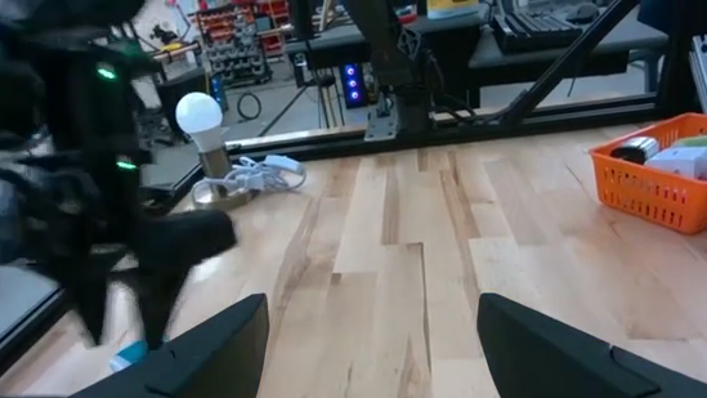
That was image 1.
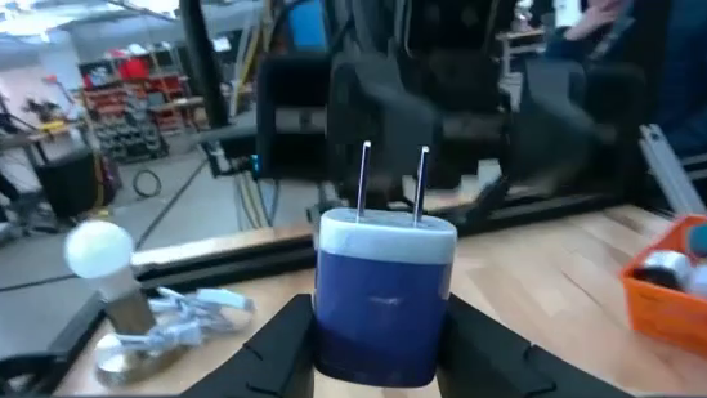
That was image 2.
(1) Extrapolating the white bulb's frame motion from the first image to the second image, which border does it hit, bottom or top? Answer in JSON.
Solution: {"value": "bottom"}
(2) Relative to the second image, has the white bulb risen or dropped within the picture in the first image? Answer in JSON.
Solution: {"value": "risen"}
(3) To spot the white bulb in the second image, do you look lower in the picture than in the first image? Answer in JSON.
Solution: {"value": "yes"}
